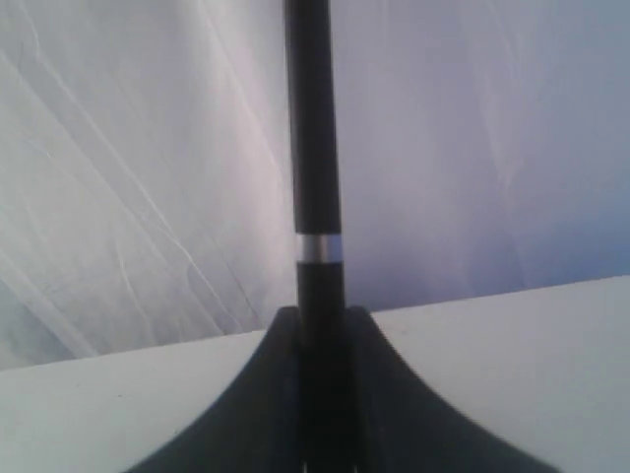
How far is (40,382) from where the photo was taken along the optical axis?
719 mm

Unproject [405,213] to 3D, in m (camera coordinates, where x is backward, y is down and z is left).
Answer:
(-0.609, -0.003, -0.114)

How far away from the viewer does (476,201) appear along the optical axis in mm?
582

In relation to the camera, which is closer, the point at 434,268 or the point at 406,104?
the point at 406,104

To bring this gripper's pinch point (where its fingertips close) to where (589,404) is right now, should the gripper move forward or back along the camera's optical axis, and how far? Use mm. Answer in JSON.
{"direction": "forward", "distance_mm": 319}

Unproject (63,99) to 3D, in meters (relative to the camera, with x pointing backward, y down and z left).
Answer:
(-0.605, -0.144, 0.310)

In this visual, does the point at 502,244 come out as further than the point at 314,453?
Yes

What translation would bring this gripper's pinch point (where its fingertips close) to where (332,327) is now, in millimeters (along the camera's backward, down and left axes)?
(19, -10, -2)

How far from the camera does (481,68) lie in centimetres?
49.3

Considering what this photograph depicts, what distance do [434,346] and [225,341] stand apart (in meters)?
0.28

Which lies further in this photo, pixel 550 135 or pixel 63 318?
pixel 63 318

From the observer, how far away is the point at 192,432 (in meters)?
0.07

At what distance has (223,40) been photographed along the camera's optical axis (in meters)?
0.52

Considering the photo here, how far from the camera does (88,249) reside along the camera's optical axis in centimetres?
75.7

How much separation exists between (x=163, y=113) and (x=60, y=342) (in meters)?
0.57

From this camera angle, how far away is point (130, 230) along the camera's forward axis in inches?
28.23

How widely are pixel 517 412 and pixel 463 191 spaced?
24.4 centimetres

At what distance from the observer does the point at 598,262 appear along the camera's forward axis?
0.60 metres

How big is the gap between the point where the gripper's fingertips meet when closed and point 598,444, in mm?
406

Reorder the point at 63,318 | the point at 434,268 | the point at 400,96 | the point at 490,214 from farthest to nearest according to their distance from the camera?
the point at 63,318, the point at 434,268, the point at 490,214, the point at 400,96

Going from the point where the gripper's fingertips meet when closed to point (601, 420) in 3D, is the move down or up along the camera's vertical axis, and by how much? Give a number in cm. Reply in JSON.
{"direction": "down", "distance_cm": 14.4}

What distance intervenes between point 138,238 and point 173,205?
96 mm

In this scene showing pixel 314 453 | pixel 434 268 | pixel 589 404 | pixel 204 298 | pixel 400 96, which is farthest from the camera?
pixel 204 298

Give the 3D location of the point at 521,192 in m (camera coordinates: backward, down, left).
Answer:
(-0.567, -0.027, -0.241)

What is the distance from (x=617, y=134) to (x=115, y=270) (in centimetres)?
70.5

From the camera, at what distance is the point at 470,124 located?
529 mm

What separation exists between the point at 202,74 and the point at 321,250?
49.7cm
